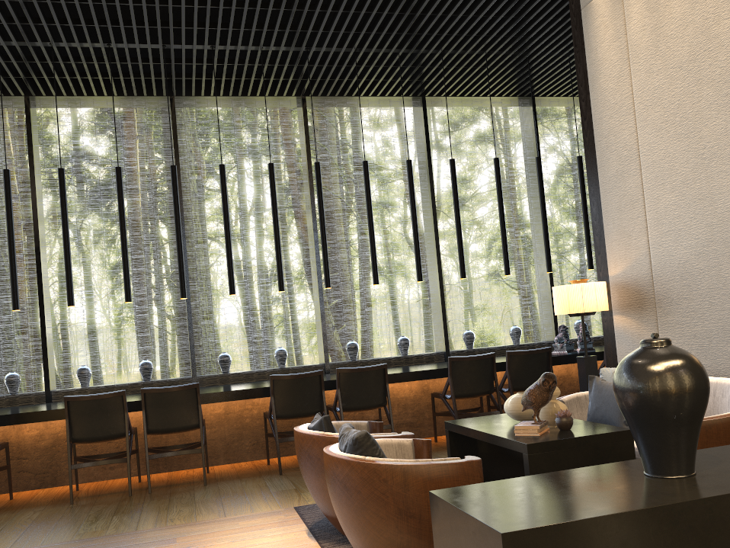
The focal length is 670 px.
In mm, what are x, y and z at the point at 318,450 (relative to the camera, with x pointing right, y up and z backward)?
(-245, -935, -3538)

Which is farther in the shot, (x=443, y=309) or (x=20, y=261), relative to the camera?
(x=443, y=309)

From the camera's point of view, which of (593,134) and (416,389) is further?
(416,389)

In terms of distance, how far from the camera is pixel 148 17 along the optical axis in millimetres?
6291

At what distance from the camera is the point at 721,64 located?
3933 millimetres

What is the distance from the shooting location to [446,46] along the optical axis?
24.8ft

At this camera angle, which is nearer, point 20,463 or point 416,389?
point 20,463

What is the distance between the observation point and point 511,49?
732 centimetres

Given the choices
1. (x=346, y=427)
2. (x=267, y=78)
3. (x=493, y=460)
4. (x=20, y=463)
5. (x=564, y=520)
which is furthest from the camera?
(x=267, y=78)

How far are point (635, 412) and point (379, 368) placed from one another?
3.65 metres

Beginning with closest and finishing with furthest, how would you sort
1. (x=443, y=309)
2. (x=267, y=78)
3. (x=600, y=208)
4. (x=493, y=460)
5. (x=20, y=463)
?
(x=493, y=460), (x=600, y=208), (x=20, y=463), (x=267, y=78), (x=443, y=309)

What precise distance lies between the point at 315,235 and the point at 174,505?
12.7 feet

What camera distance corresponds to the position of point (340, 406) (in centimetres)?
574

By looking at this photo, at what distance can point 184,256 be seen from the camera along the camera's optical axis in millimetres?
7481

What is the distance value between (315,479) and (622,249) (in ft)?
9.10

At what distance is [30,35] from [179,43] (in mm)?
1375

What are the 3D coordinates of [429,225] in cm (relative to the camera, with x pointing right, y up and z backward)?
(80, 59, -843)

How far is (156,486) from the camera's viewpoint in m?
5.45

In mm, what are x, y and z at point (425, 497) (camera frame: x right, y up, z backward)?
(239, -882, -2629)

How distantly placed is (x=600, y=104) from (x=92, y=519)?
15.3 ft

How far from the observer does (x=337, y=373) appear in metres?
5.77

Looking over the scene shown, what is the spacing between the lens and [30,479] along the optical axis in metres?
5.76

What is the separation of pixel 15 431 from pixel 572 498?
17.2ft
